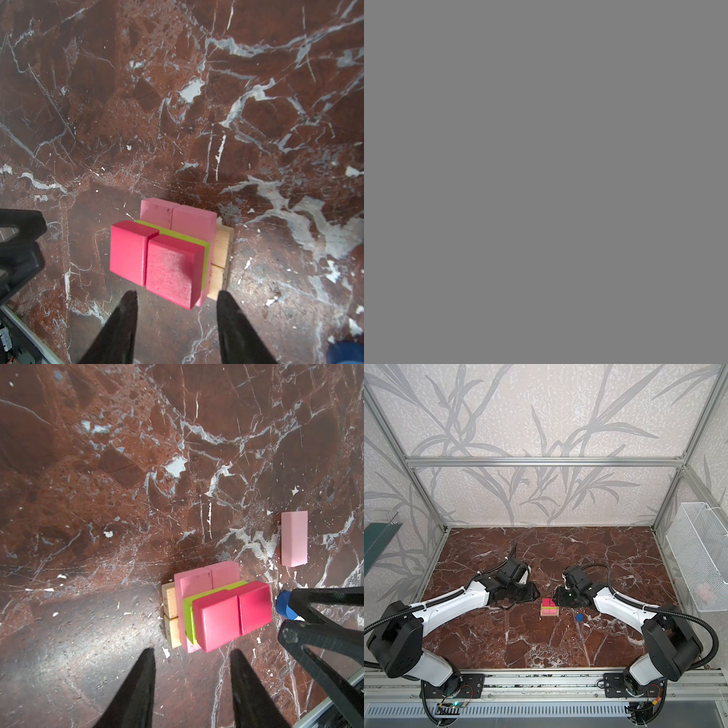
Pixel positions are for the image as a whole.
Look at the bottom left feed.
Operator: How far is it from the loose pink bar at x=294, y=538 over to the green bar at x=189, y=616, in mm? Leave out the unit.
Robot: 157
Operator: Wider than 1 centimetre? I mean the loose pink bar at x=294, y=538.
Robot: Yes.
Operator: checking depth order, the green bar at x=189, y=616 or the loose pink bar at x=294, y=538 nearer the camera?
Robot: green bar
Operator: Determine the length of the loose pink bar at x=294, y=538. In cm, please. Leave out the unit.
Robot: 6.0
